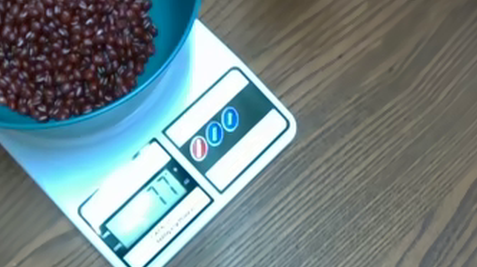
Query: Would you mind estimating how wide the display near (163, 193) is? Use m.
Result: 0.022 meters, roughly.
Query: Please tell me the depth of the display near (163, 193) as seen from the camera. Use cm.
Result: 29.7 centimeters or so.
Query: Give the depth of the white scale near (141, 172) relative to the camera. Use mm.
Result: Approximately 297 millimeters.
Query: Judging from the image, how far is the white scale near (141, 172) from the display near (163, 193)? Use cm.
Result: I get 1.9 centimeters.
